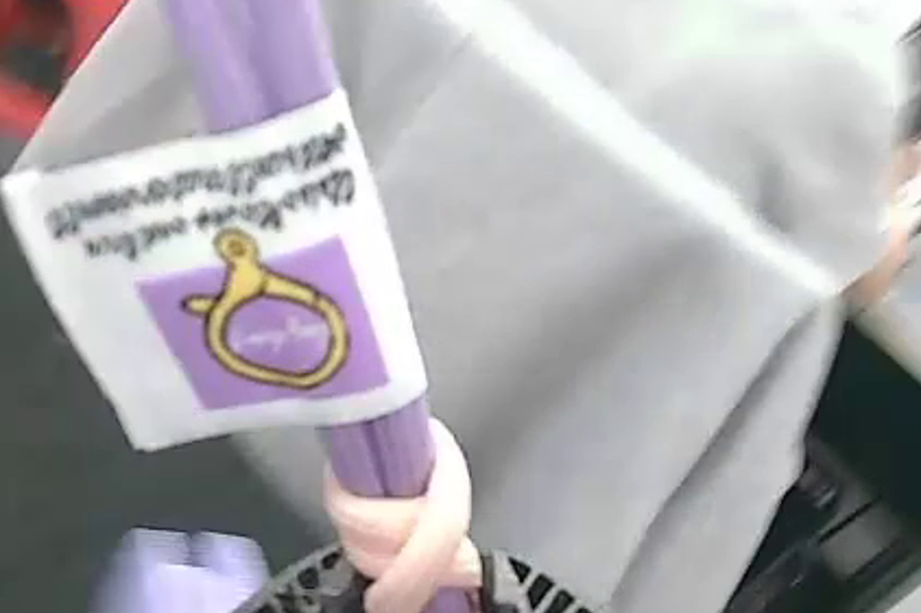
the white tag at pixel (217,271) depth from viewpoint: 94 mm
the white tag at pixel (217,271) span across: 33 mm
